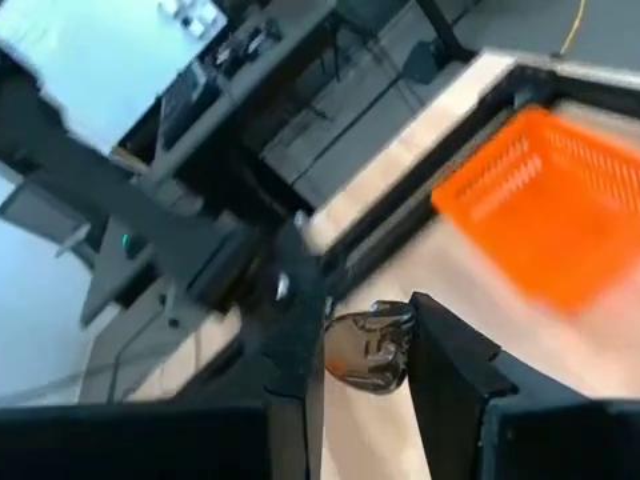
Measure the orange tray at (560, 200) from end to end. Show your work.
Real size ≈ 11.5 cm
Endpoints: (500, 268), (618, 147)
Size in the image = √((618 − 500)² + (268 − 147)²) = 169 px
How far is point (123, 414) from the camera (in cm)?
3.4
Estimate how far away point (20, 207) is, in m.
2.348
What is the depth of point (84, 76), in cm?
250.1
